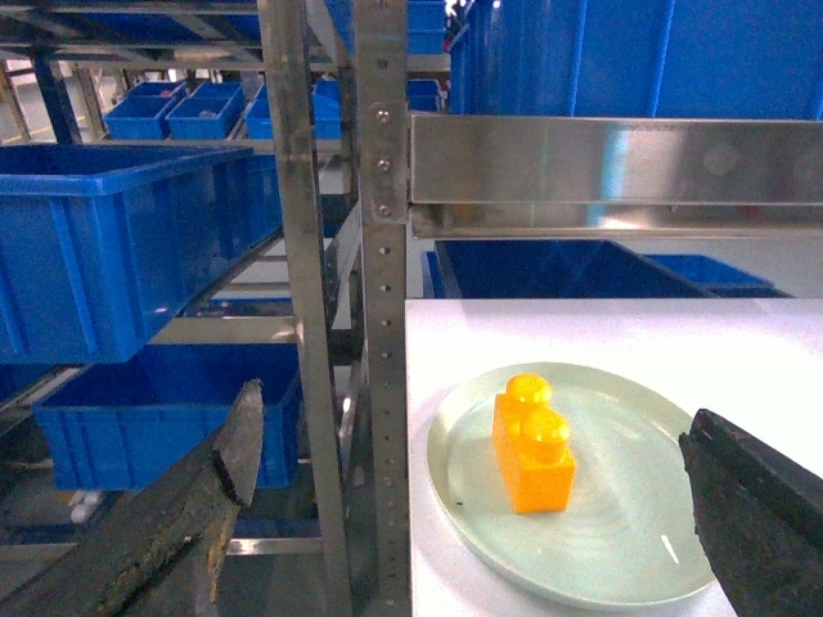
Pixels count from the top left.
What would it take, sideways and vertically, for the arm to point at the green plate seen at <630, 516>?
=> Shift 11.1 cm right and 17.4 cm down.
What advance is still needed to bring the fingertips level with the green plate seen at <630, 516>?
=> 11.9 cm.
